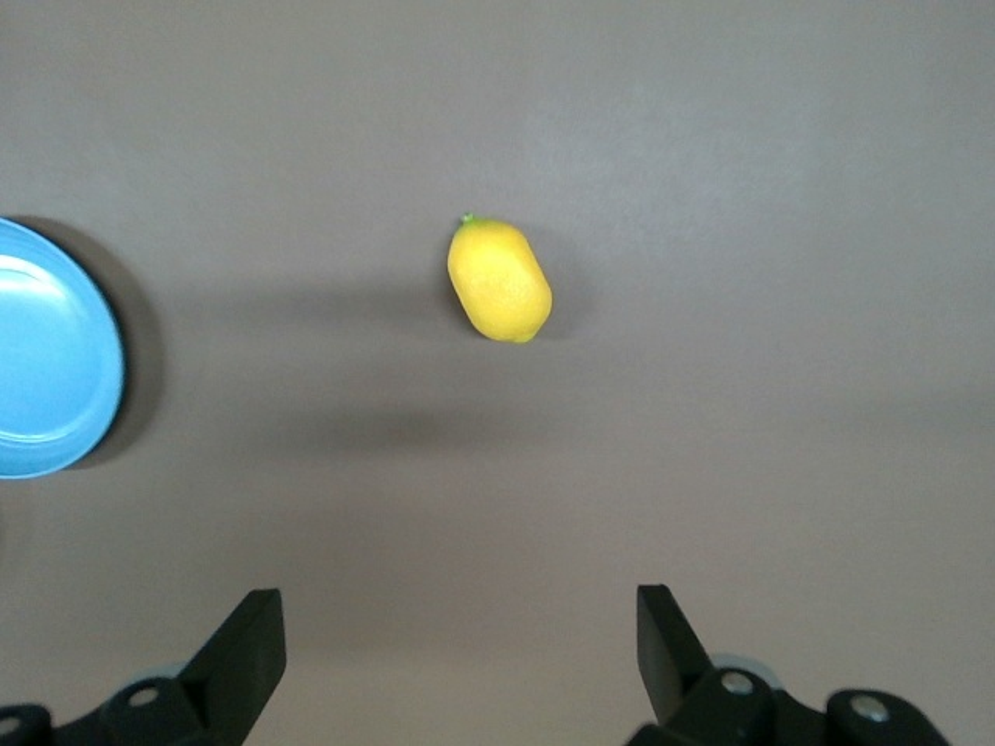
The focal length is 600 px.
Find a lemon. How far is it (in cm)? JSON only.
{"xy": [495, 272], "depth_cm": 38.4}
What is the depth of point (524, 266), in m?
0.387
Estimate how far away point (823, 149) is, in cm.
40.6
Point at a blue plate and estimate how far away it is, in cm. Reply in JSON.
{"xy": [59, 341], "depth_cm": 45.3}
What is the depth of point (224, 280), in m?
0.444
